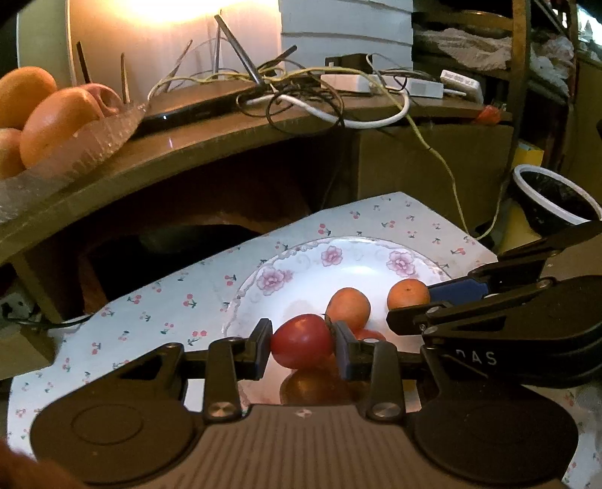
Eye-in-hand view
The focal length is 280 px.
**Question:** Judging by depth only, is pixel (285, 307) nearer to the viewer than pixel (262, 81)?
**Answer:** yes

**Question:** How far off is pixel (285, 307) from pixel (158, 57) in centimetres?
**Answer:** ~57.6 cm

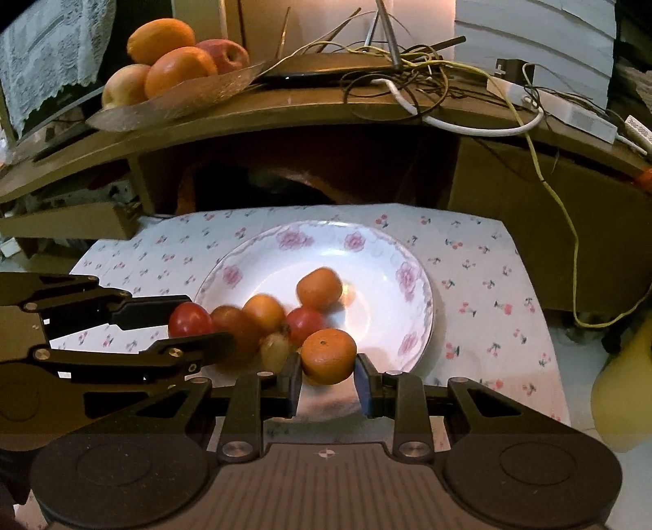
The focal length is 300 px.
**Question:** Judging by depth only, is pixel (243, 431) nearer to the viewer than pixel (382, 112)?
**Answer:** yes

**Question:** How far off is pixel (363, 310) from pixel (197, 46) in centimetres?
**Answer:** ~37.2 cm

